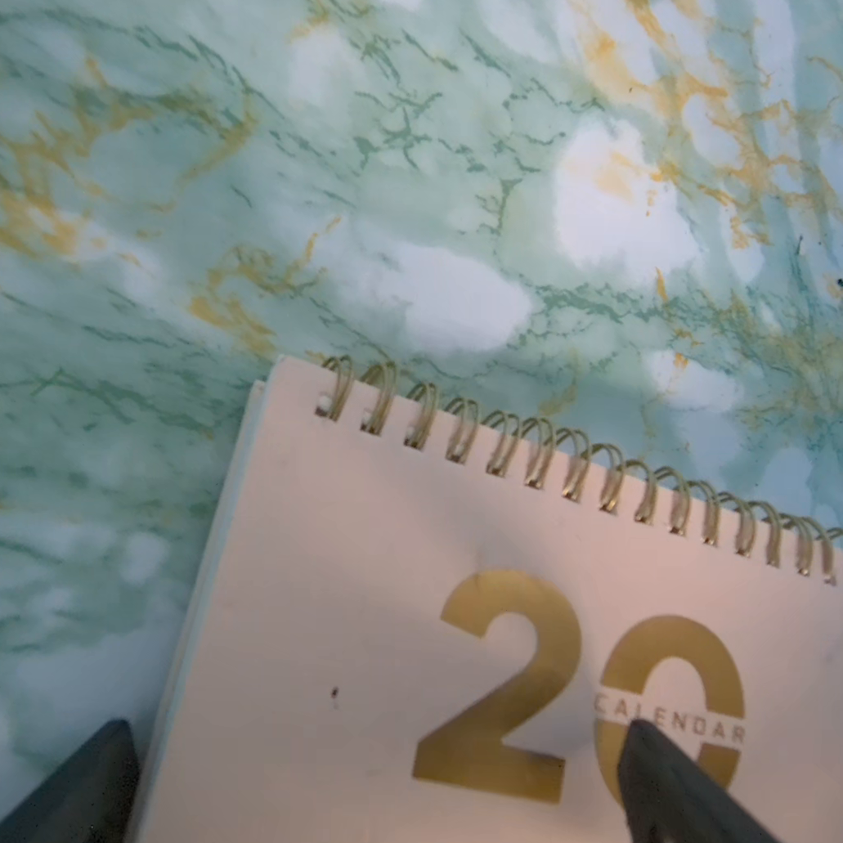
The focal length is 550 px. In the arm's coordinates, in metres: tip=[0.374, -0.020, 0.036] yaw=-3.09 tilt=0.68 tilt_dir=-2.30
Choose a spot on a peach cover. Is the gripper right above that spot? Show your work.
Peach cover: at (323, 658)
Spot straight below the gripper: (368, 749)
Gap right in the image ≈ -0.007 m
Gap up in the image ≈ 0.015 m
Image right, in the arm's axes = (cos(yaw), sin(yaw)) = (cos(-3.09), sin(-3.09)) = (-0.999, -0.052)
Image up, in the arm's axes = (-sin(yaw), cos(yaw)) = (0.052, -0.999)
Move = gap right × image right + gap up × image up = -0.007 × (-0.999, -0.052) + 0.015 × (0.052, -0.999) = (0.008, -0.015) m
Target = tip + move = (0.374, -0.020) + (0.008, -0.015) = (0.382, -0.035) m
Length of the move = √(0.008² + (-0.015)²) = 0.017 m
Lined up (within 0.02 m)? 0.017 < 0.02, so yes
